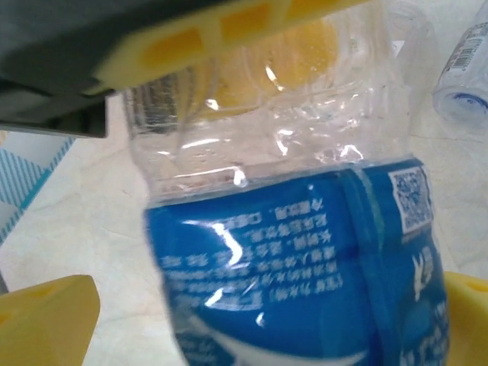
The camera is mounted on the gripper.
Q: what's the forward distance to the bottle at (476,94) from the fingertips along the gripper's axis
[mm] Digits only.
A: 149
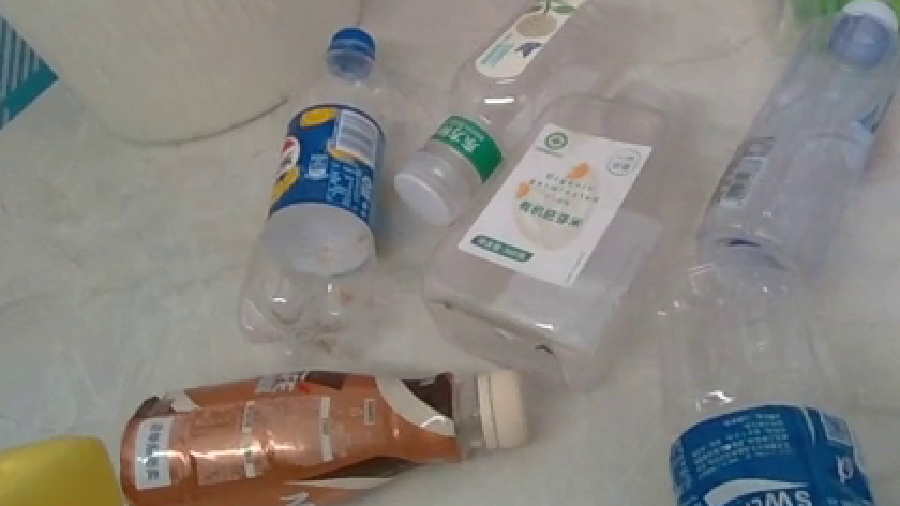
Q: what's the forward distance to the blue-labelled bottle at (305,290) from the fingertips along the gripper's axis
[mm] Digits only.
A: 255
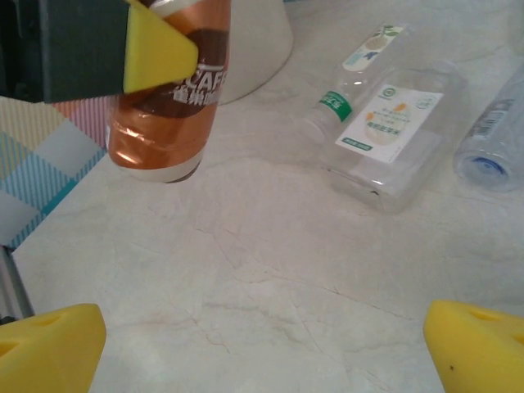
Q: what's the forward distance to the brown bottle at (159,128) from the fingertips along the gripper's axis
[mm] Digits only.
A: 99
